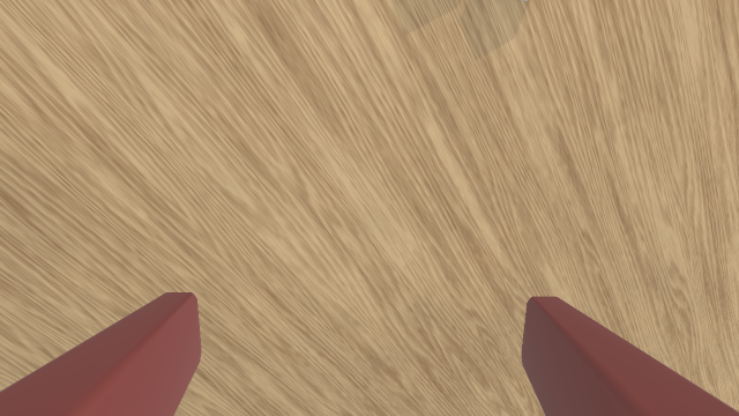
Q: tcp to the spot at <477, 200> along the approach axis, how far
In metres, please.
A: 0.267
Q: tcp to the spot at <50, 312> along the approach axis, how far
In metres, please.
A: 0.195
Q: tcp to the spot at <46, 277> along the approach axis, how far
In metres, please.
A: 0.191
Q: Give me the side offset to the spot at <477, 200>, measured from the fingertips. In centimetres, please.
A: right: 8.4
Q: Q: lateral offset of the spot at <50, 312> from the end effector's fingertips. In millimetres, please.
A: left: 200
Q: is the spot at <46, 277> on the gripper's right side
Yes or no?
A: no
